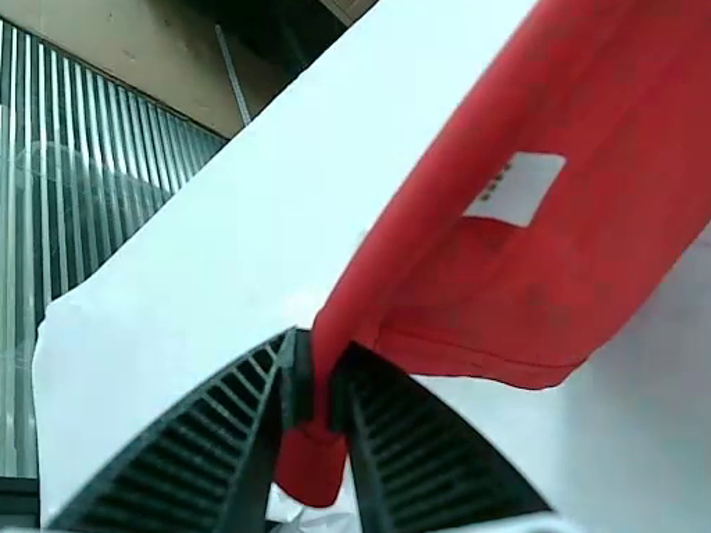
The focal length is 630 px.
Give me the range from the camera to pixel (186,128). Use meters. Answer: about 1.394 m
What's the distance from my viewpoint to pixel (403,102)? Use meters. Answer: about 0.461 m
Pixel (267,139) and pixel (445,176): which is further from the camera? Answer: pixel (267,139)
